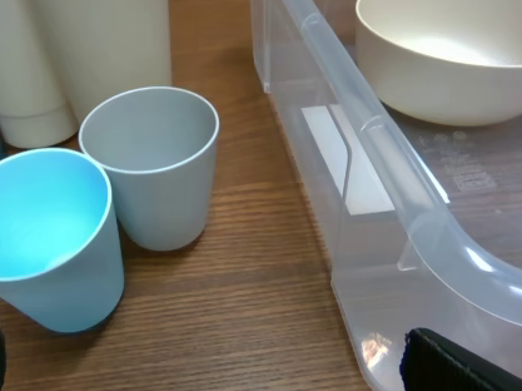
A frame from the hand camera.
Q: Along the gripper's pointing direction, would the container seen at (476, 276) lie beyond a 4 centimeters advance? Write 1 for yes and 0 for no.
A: 0
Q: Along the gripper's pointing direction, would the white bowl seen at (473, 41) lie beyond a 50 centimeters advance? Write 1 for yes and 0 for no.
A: 0
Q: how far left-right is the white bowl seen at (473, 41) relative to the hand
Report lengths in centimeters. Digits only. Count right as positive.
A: 24.4
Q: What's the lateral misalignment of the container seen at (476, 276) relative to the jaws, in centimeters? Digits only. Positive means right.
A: 7.4
